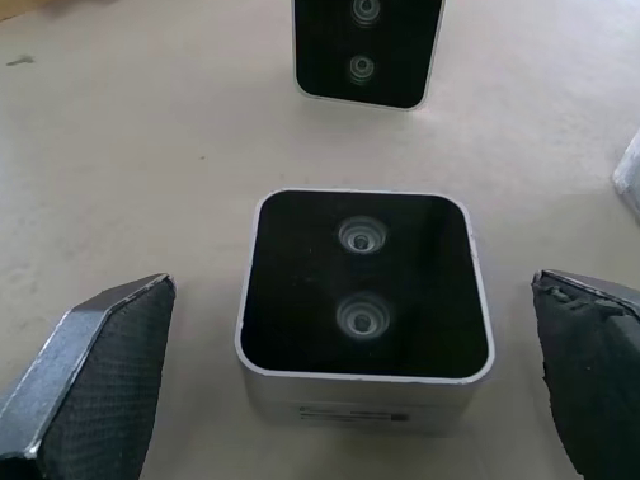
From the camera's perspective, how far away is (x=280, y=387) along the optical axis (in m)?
0.08

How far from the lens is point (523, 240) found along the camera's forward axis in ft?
0.41

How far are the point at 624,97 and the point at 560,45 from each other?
0.116 feet

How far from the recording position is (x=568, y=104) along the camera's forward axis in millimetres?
165

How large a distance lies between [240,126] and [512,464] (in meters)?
0.12

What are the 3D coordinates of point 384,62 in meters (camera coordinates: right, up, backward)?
(0.019, 0.052, -0.149)

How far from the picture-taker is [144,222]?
0.421 feet

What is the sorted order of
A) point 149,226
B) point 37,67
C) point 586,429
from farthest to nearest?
point 37,67
point 149,226
point 586,429

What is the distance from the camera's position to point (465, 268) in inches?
3.70

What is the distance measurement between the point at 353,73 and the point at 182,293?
8.5 centimetres

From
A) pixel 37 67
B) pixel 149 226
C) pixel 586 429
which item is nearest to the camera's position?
pixel 586 429

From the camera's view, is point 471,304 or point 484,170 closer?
point 471,304

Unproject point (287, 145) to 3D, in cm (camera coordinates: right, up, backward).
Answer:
(-1.0, 2.8, -15.0)

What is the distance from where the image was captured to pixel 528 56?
18.5 centimetres

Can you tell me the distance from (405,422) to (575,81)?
14.1 centimetres

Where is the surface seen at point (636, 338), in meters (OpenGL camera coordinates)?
(0.043, -0.013, -0.068)

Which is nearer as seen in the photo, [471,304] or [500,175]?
[471,304]

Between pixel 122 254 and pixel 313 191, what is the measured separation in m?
0.05

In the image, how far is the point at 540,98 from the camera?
0.548 ft

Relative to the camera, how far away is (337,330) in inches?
3.39

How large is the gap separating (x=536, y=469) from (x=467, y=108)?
0.366ft

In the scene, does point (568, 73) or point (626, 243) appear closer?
point (626, 243)

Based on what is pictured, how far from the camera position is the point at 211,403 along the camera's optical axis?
0.315ft
